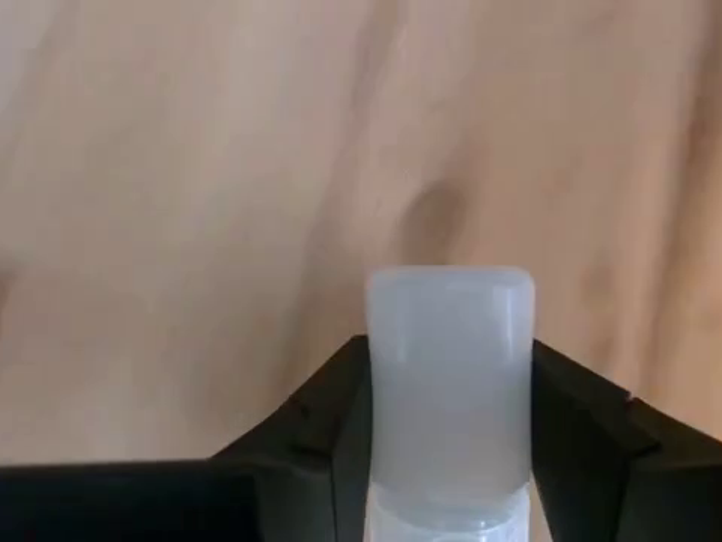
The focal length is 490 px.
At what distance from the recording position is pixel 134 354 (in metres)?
0.125

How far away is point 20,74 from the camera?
13.5 centimetres

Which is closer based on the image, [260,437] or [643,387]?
[260,437]

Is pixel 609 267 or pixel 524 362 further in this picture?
pixel 609 267

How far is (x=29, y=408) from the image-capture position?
0.122 meters

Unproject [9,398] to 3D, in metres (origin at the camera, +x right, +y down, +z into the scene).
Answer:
(-0.083, 0.030, 0.122)

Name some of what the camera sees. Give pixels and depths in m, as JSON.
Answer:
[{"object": "white pill bottle", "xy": [452, 362], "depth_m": 0.087}]

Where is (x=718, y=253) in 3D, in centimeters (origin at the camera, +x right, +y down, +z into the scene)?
(10.4, -0.5, 13.2)

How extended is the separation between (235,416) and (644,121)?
0.142m

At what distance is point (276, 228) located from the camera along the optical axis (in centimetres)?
13.0

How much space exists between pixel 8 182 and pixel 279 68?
0.244ft

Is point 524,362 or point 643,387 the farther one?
point 643,387

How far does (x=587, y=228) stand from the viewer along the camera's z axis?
0.133 meters

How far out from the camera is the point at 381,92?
0.450 ft

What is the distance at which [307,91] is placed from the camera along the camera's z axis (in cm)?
13.7

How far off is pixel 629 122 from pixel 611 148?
11 mm

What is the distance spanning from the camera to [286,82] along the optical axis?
0.137m

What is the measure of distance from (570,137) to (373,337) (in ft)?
0.296
